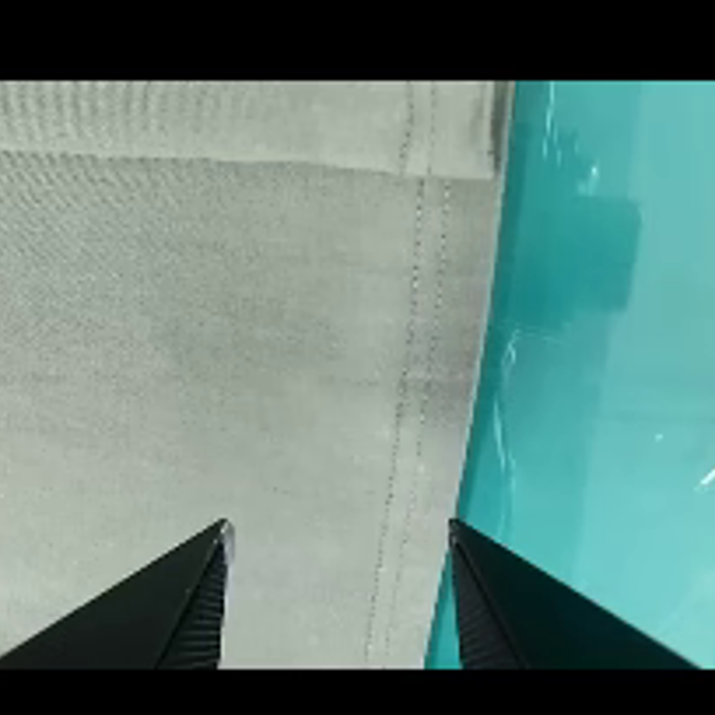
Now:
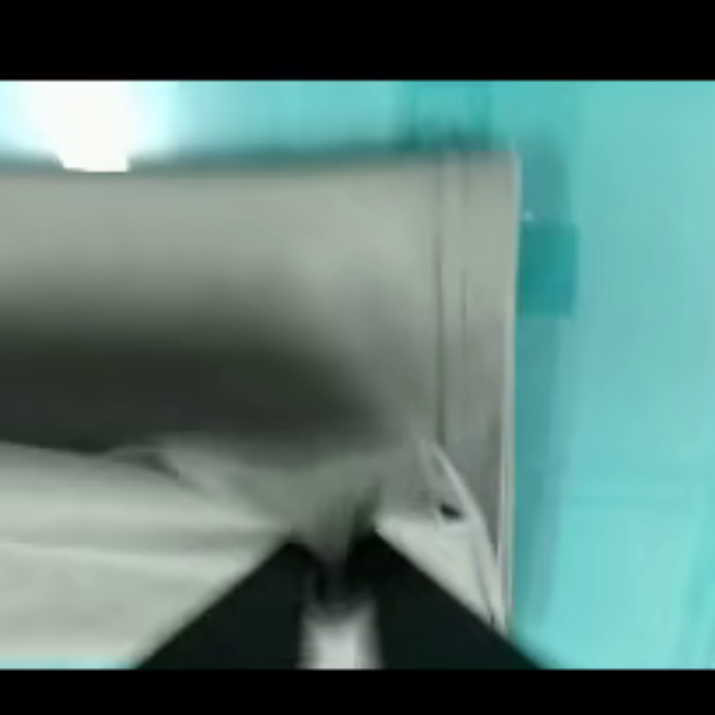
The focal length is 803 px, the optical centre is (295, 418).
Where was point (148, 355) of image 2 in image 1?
out of view
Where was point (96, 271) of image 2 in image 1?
out of view
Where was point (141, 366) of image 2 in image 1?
out of view
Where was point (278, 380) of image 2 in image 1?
out of view
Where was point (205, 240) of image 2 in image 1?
out of view
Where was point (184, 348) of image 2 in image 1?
out of view
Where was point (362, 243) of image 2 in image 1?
out of view
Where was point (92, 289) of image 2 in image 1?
out of view
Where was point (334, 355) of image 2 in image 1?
out of view
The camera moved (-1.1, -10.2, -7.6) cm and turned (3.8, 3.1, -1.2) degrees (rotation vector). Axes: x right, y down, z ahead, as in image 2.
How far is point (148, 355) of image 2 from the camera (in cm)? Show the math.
Same point in image 1: out of view, so can't triangulate
Depth ≈ 22.2 cm
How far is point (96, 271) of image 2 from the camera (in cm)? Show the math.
Same point in image 1: out of view, so can't triangulate
Depth ≈ 21.5 cm
